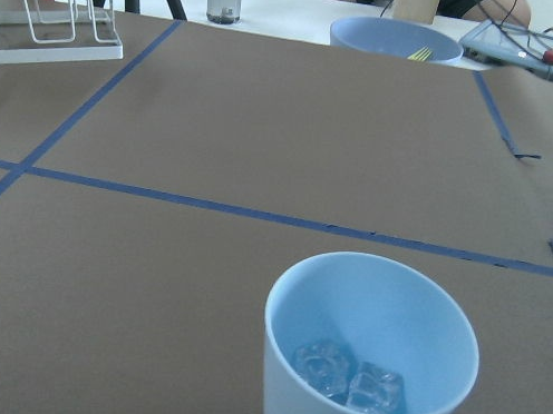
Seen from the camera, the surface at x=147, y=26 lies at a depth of 0.681 m.
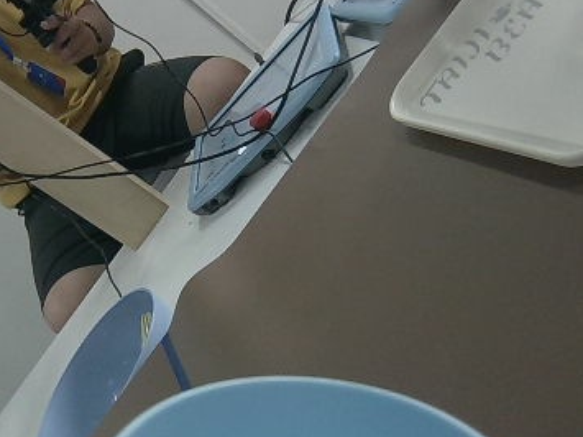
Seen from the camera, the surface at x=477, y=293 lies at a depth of 0.367 m.
